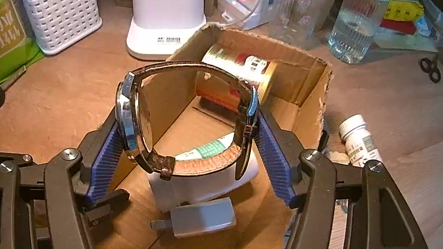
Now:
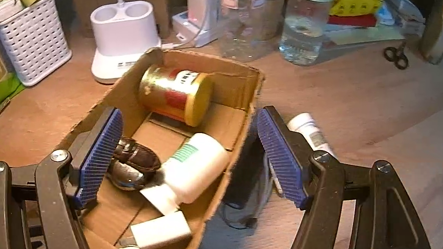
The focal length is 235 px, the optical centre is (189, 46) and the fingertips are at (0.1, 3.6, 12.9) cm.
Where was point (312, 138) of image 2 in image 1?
[365, 142]
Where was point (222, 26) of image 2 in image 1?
[276, 10]
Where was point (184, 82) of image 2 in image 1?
[254, 69]
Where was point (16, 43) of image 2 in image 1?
[41, 4]
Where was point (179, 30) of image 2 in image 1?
[225, 9]
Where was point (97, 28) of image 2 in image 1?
out of view
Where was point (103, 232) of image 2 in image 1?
[133, 236]
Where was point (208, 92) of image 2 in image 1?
[272, 82]
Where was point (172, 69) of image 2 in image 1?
[238, 53]
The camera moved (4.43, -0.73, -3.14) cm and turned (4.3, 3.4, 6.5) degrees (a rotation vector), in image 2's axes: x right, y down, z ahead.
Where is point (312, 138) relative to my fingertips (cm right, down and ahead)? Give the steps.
Match in image 1: (365, 142)
Lens distortion: too large to triangulate
Depth ≈ 19.6 cm
Right of the camera ≈ 12.1 cm
Down from the camera ≈ 9.0 cm
From the fingertips = (right, down, depth) − fingertips = (12.1, 9.0, 19.6) − (0.1, 3.6, 12.9) = (12.0, 5.4, 6.7) cm
Between the fingers? no
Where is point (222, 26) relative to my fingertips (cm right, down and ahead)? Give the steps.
Match in image 1: (276, 10)
Lens distortion: too large to triangulate
Depth ≈ 31.5 cm
Right of the camera = (x − centre x) × depth ÷ focal length = (222 − 189) × 31.5 ÷ 235 = 4.4 cm
Down from the camera = (y − centre y) × depth ÷ focal length = (26 − 46) × 31.5 ÷ 235 = -2.7 cm
From the fingertips = (right, down, depth) − fingertips = (4.4, -2.7, 31.5) − (0.1, 3.6, 12.9) = (4.3, -6.3, 18.6) cm
Between the fingers? no
